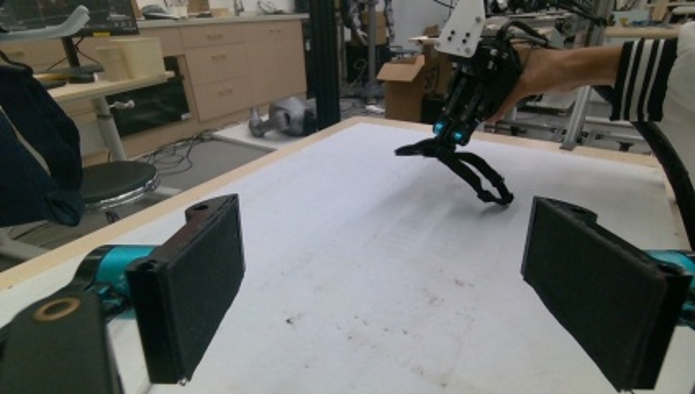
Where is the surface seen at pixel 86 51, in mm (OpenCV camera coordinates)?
(-1232, -683, 1660)

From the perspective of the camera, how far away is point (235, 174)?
57.7cm

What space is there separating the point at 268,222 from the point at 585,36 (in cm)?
212.2

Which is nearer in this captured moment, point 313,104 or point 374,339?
point 374,339

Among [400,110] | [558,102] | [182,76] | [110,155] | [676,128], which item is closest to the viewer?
[676,128]

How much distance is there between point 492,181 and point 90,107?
6.449 ft

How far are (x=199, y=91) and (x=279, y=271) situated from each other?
2877mm

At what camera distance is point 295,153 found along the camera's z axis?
0.602 metres

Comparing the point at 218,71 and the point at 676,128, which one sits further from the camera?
the point at 218,71

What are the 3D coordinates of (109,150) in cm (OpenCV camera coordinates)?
(-120.2, -23.5, 177.8)

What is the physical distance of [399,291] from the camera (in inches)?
11.86

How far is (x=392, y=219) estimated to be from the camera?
1.328ft

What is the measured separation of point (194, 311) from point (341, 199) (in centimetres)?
38.3

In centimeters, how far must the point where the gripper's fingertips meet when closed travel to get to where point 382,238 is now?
26.1

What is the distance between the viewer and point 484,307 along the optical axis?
0.919 feet

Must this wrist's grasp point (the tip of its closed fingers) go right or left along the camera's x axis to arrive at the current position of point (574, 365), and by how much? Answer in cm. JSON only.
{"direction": "right", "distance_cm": 14.0}

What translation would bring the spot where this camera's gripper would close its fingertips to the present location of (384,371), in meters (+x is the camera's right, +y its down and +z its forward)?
(0.015, 0.108, 0.121)

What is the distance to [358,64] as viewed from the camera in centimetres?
384.0

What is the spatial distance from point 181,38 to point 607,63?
2872 mm

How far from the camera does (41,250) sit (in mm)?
1384

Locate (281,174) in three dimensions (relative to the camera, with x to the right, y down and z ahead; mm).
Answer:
(-98, -33, 525)

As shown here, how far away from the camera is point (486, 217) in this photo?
40.0 cm

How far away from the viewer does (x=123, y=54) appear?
4.630ft

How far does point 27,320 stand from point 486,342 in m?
0.260

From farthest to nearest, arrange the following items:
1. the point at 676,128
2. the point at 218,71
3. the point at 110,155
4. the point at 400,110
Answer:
the point at 218,71, the point at 400,110, the point at 110,155, the point at 676,128

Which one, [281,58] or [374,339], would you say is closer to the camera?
[374,339]

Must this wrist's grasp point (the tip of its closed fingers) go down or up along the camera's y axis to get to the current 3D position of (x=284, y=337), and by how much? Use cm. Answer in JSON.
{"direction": "down", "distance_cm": 9.6}
